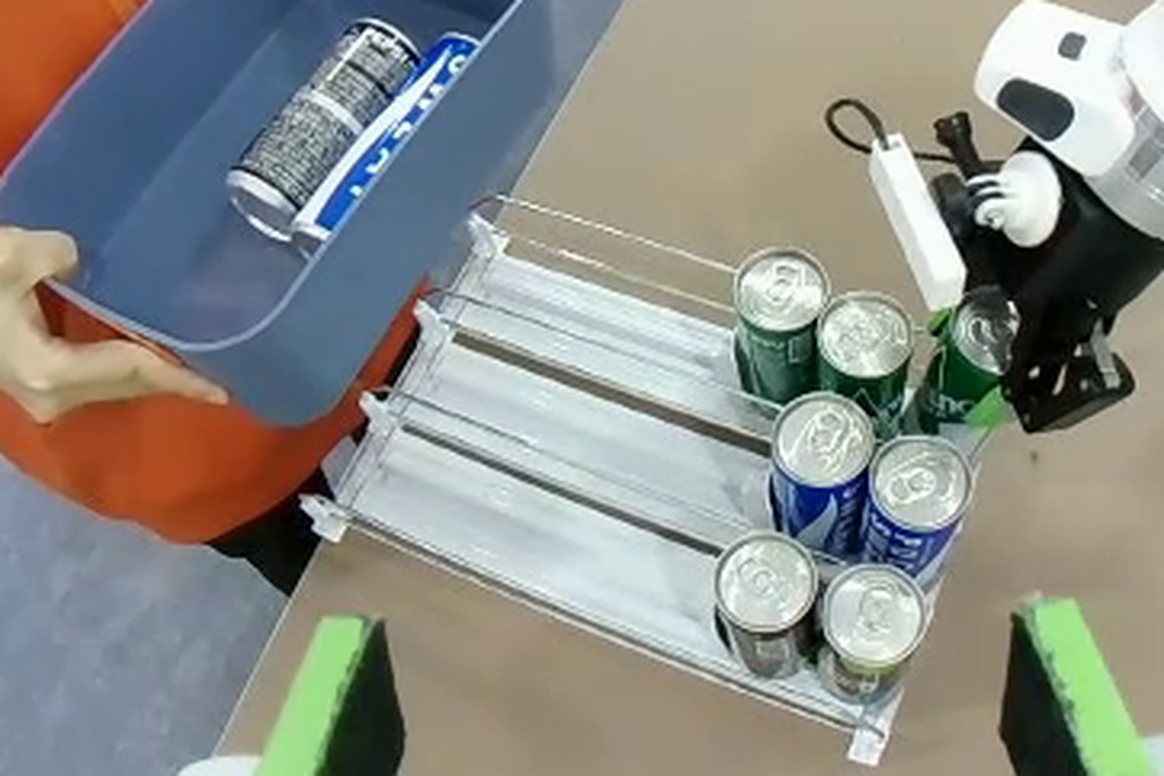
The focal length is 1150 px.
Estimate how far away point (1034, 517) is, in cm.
68.6
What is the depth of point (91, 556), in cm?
164.0
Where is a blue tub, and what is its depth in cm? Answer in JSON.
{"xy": [283, 325], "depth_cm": 48.2}
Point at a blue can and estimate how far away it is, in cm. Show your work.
Location: (822, 437)
Edges: (775, 467), (867, 480)
Size in the image = sqrt((867 - 775)^2 + (480 - 467)^2) = 93 px
Actual size ≈ 4.7 cm
Depth = focal length * actual size / size in the image = 1150 * 4.7 / 93 = 58.1 cm
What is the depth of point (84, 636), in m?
1.568
